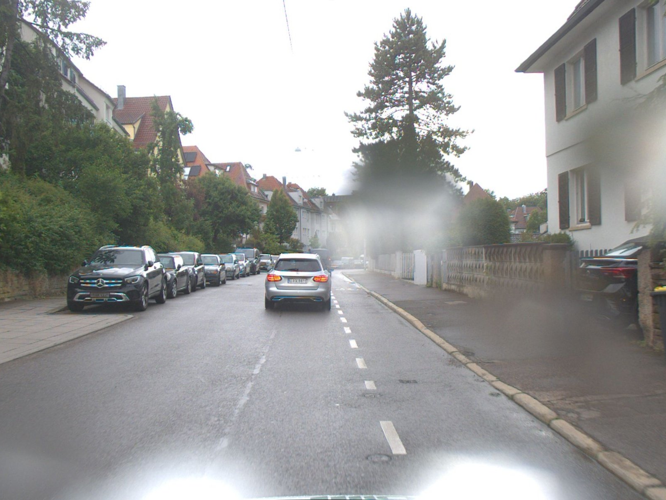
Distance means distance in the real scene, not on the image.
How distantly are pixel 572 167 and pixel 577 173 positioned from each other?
32 centimetres

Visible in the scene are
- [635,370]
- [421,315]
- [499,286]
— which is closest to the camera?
[635,370]

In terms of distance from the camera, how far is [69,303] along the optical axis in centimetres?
1844

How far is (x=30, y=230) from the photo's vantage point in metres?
18.9

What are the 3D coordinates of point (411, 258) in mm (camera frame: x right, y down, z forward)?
(4471, 464, 38249)

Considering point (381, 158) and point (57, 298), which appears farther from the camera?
point (381, 158)

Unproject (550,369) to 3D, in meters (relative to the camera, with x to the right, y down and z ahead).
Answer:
(2.69, 1.40, 8.33)

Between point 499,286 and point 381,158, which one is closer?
point 499,286

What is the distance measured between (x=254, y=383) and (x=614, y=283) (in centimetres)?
566

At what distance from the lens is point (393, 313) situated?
17192 mm

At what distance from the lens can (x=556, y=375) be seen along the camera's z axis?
310 inches

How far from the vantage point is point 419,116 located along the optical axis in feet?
148

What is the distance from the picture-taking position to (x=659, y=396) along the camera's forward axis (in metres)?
6.59

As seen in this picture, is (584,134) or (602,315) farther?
(584,134)

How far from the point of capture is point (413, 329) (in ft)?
44.8

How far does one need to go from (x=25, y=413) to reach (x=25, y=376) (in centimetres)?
209

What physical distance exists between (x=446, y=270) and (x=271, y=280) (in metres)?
9.36

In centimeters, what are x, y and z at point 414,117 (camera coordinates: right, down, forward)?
(527, -813, 4341)

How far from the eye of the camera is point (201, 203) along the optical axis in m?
57.6

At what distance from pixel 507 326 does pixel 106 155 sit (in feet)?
81.3

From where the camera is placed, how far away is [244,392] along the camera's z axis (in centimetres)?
746

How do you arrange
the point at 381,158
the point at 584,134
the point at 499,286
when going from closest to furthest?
the point at 499,286 < the point at 584,134 < the point at 381,158

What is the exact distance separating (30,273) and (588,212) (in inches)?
636
